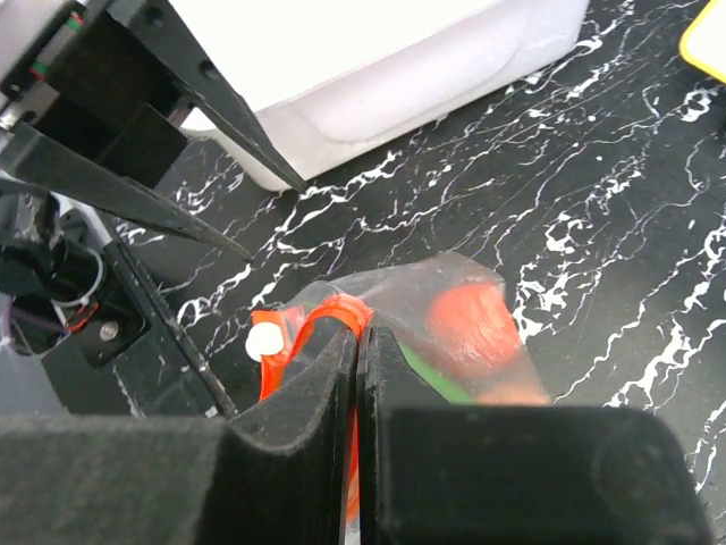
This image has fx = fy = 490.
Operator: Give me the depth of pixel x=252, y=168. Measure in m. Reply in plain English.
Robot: In camera coordinates, pixel x=252, y=168 has a depth of 0.479 meters.
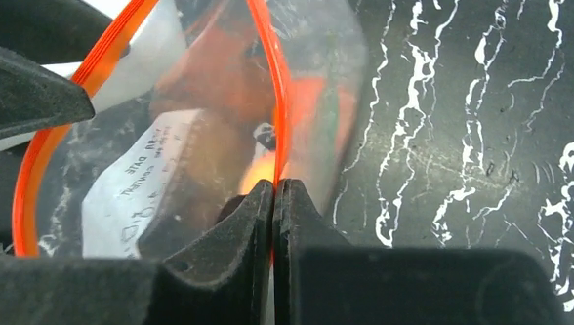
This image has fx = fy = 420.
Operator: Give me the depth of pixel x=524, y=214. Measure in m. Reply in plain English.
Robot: In camera coordinates, pixel x=524, y=214 has a depth of 0.376 meters.
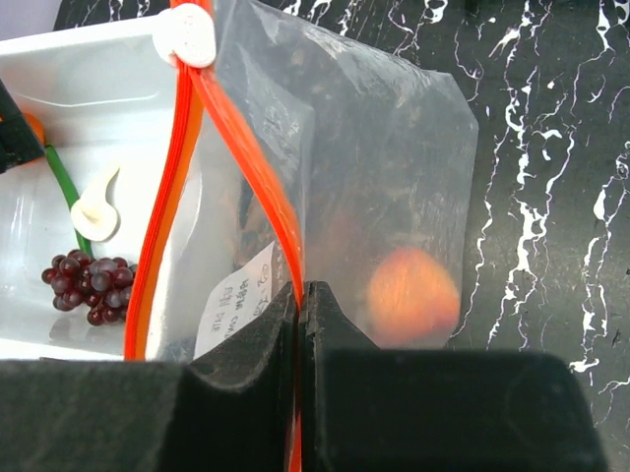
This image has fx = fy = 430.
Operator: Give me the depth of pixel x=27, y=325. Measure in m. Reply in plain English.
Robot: In camera coordinates, pixel x=27, y=325 has a depth of 0.540 meters.
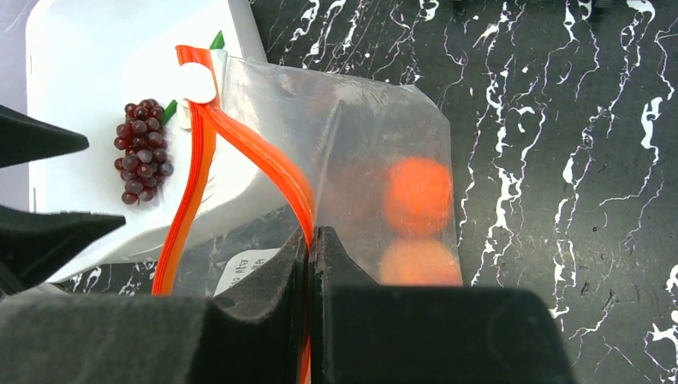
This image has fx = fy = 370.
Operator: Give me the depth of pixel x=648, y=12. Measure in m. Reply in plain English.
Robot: In camera coordinates, pixel x=648, y=12 has a depth of 0.376 meters.
